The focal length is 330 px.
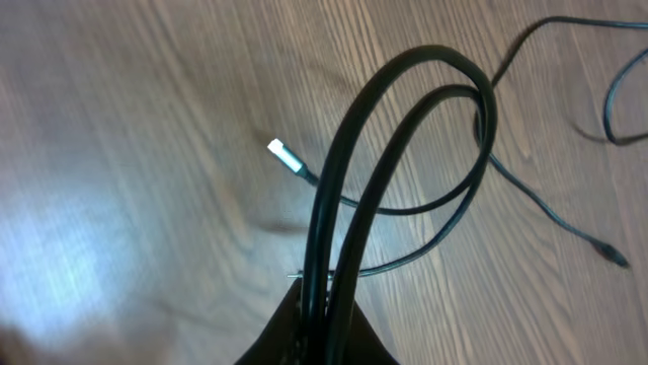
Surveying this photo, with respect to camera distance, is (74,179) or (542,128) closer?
(74,179)

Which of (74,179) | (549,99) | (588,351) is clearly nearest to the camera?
(74,179)

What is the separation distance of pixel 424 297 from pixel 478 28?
26.2 cm

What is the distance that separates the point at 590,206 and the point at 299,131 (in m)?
0.320

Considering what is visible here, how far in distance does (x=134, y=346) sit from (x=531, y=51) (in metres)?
0.453

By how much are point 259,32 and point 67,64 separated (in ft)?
0.488

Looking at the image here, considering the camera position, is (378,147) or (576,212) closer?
(378,147)

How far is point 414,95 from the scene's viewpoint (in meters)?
0.302

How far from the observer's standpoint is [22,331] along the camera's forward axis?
25.4 cm

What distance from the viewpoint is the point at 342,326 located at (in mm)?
67

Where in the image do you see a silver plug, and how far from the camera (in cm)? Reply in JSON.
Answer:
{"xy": [287, 157], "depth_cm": 28.4}

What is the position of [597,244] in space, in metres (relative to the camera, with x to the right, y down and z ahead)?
(0.295, 0.066, 0.351)

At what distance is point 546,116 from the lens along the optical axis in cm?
33.1

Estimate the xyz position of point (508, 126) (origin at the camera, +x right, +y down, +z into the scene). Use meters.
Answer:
(0.182, -0.056, 0.323)

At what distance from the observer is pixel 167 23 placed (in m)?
0.260

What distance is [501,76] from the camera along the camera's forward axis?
0.317 meters

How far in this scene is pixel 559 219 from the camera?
339mm

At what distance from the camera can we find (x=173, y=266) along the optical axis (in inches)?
10.71

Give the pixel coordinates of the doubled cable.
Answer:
[437,54]
